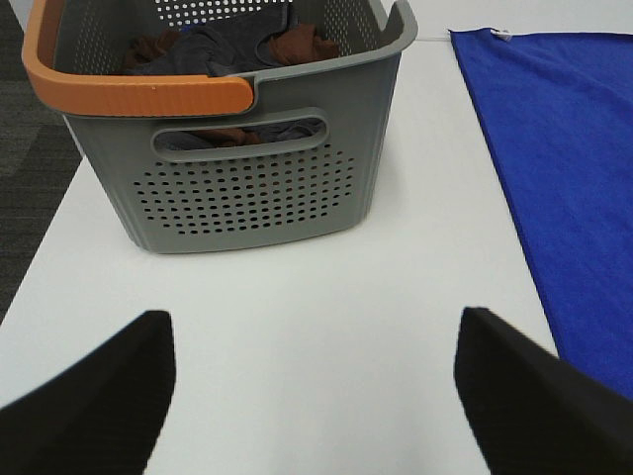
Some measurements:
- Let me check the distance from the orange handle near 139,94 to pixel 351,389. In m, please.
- 0.249 m
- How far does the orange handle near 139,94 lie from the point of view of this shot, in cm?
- 29.1 cm
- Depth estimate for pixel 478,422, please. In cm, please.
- 10.9 cm
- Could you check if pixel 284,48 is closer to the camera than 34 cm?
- no
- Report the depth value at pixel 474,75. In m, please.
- 0.632 m
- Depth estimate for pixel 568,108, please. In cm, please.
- 58.6 cm
